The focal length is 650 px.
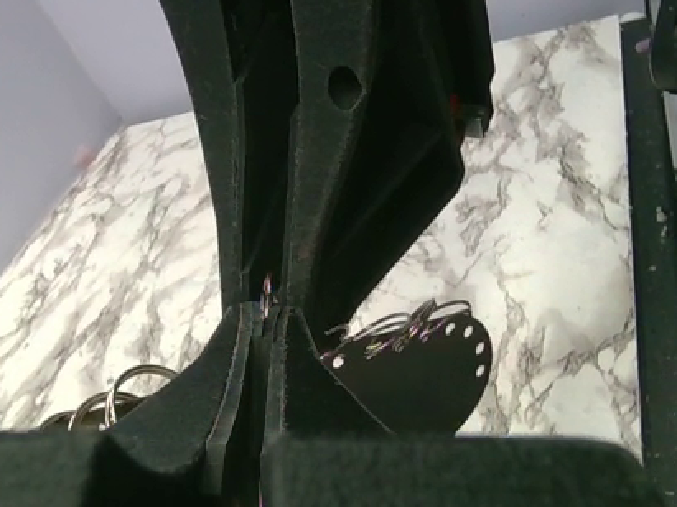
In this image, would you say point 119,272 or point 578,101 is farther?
point 119,272

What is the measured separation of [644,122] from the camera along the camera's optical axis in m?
0.55

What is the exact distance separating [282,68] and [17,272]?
2.377 ft

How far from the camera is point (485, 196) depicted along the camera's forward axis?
551 millimetres

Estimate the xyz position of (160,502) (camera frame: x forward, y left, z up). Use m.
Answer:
(0.047, 0.013, -0.018)

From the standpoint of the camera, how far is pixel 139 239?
71.6 cm

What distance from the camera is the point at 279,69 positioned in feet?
0.53

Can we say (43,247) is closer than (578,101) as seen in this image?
No

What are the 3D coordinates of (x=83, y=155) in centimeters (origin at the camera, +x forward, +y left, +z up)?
(93.3, 38.0, 14.6)

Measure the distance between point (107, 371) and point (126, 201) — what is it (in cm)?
28.6

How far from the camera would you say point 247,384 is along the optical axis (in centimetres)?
10.6

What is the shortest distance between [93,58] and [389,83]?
0.89m

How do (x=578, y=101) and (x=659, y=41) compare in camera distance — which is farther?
(x=578, y=101)

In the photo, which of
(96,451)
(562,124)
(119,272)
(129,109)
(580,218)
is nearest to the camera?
(96,451)

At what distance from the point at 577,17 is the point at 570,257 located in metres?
0.37

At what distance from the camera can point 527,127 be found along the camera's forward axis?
1.954ft

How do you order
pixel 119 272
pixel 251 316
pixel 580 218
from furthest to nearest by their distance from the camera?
pixel 119 272
pixel 580 218
pixel 251 316

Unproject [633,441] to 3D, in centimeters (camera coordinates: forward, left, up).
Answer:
(36.3, -16.1, -10.3)

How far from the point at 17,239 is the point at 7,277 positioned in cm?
7.0

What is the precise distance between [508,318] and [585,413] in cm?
8.9

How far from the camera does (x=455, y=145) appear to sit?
18.1 centimetres

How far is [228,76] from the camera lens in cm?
15.1

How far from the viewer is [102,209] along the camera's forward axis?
2.627ft
